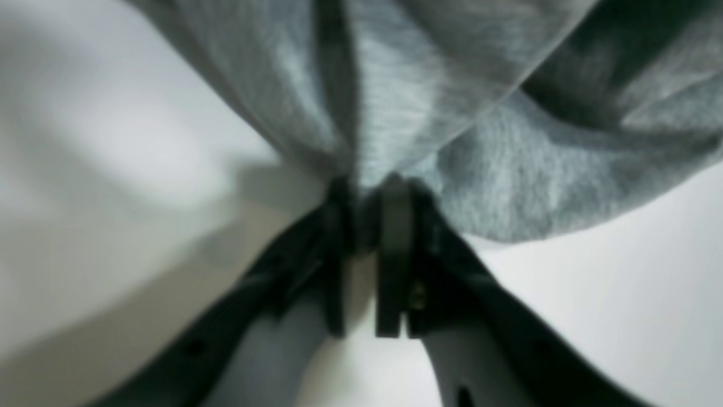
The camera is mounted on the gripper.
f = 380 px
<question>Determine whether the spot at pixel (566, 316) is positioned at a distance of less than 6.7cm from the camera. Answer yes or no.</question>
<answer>no</answer>
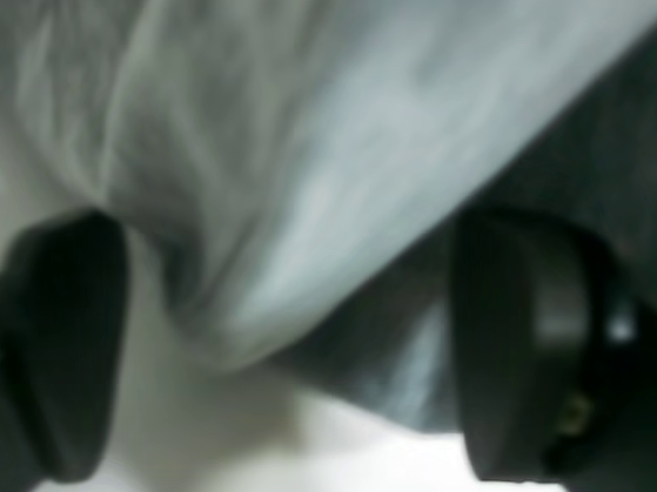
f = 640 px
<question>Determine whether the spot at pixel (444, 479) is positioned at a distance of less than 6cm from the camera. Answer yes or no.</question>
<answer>no</answer>
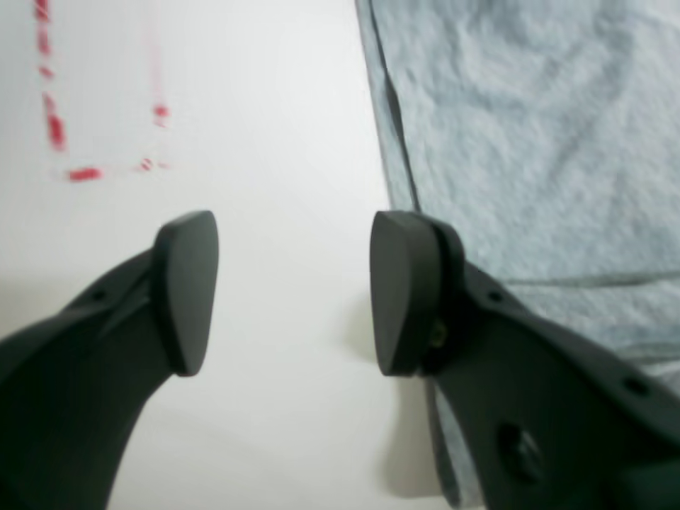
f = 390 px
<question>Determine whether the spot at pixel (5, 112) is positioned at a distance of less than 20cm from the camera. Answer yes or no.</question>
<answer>no</answer>
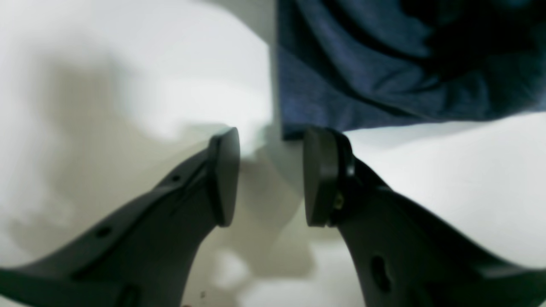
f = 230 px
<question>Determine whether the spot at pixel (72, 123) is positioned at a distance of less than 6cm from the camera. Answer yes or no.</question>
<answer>no</answer>
